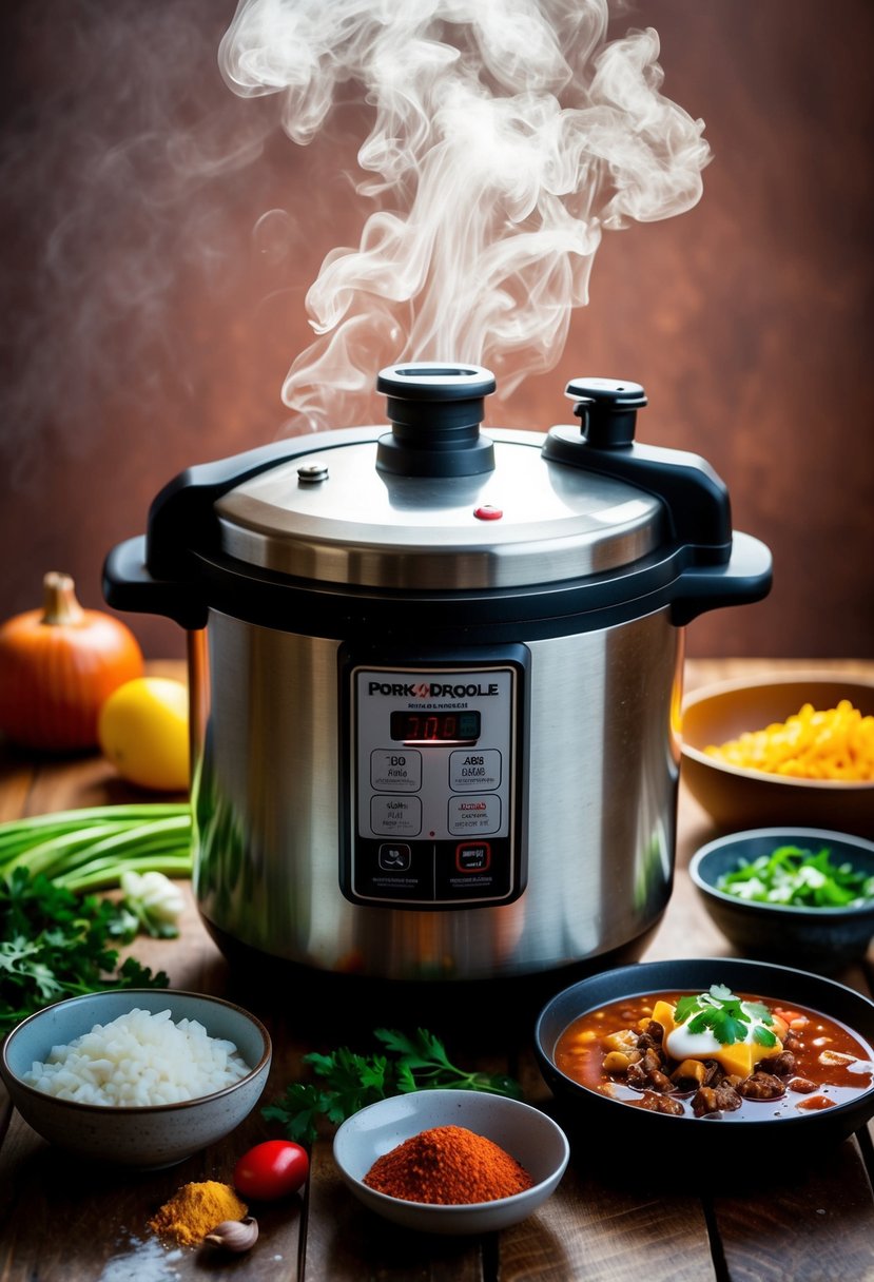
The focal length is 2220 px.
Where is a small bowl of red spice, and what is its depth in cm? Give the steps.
Pixel: (451, 1161)
Edges: (336, 1158), (566, 1163)
Span in pixels = √((566 − 336)² + (1163 − 1158)²) = 230 px
True span ≈ 9.8 cm
Distance from the camera = focal length × true span ÷ span in pixels = 2220 × 9.8 ÷ 230 = 94.6 cm
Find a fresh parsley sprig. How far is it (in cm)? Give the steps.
Pixel: (374, 1080)
Edges: (261, 1110), (510, 1077)
Span in pixels = √((510 − 261)² + (1110 − 1077)²) = 251 px
True span ≈ 11.4 cm
Distance from the camera = focal length × true span ÷ span in pixels = 2220 × 11.4 ÷ 251 = 100.8 cm
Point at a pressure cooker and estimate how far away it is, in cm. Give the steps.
Pixel: (438, 681)
Edges: (340, 973), (570, 384)
Span in pixels = √((570 − 340)² + (973 − 384)²) = 632 px
True span ≈ 29.7 cm
Distance from the camera = focal length × true span ÷ span in pixels = 2220 × 29.7 ÷ 632 = 104.3 cm
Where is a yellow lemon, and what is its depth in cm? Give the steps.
Pixel: (148, 732)
Edges: (137, 677), (159, 790)
Span in pixels = √((159 − 137)² + (790 − 677)²) = 115 px
True span ≈ 7.0 cm
Distance from the camera = focal length × true span ÷ span in pixels = 2220 × 7.0 ÷ 115 = 135.1 cm
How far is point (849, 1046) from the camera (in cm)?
102.2
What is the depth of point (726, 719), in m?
1.362
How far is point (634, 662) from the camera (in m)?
1.052
